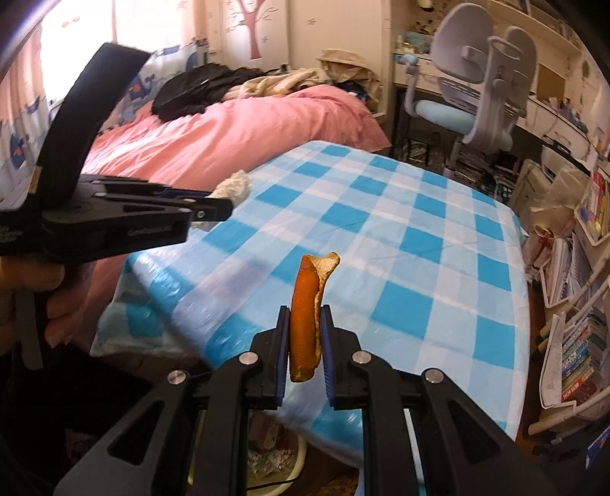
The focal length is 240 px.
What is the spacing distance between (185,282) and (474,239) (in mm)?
394

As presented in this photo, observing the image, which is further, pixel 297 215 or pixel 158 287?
pixel 297 215

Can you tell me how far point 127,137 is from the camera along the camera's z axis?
0.759 meters

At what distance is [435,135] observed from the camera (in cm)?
137.4

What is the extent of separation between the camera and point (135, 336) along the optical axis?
28.5 centimetres

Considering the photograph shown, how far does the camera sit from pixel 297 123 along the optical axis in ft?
1.788

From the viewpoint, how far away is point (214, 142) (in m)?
0.425

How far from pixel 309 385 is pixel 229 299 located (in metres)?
0.115

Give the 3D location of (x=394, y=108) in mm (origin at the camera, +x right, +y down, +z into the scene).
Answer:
(545, -895, 1147)

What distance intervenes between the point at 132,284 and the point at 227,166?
10.32 inches

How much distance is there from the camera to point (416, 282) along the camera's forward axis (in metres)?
0.238

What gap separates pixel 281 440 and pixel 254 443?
6.4cm

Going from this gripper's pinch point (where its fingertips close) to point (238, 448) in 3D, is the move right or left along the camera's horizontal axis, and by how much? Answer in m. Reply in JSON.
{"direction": "left", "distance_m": 0.016}

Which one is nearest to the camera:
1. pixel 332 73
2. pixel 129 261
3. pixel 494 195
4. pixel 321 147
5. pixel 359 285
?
pixel 359 285

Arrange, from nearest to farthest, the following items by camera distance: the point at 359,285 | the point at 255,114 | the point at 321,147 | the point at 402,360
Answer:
the point at 402,360 < the point at 359,285 < the point at 321,147 < the point at 255,114

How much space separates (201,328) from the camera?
7.79 inches

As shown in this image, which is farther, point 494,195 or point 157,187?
point 494,195

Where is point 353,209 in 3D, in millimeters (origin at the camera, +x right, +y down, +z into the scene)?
(71, -69, 336)

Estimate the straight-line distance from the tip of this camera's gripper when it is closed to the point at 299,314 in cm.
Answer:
2.5

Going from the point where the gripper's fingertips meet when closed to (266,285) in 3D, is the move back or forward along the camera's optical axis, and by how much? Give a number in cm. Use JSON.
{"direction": "forward", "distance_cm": 10.9}

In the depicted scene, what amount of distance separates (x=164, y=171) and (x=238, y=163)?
0.462ft

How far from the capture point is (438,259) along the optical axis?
0.261 m

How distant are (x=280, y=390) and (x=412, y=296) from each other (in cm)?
20.0

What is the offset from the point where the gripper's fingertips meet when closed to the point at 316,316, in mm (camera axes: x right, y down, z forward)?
(4, -9, -22)

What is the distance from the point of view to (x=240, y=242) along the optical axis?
0.284 metres

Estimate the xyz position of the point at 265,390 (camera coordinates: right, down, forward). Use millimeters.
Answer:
(-12, 41, 63)
